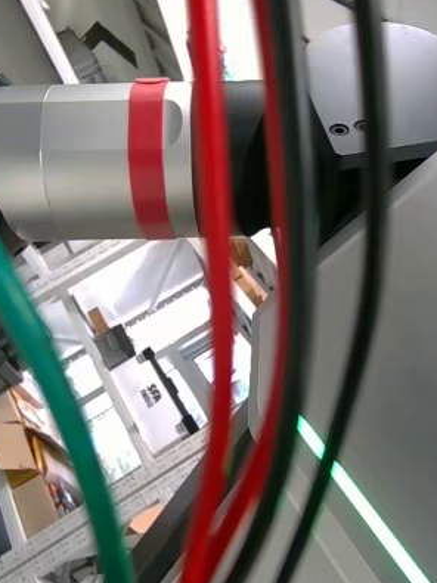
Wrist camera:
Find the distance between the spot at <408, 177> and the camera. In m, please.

0.195 m.

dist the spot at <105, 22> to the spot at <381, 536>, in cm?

309.1 cm.

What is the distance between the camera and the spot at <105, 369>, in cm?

343.2 cm.

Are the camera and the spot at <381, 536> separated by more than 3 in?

Yes.

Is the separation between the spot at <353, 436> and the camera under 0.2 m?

Yes.

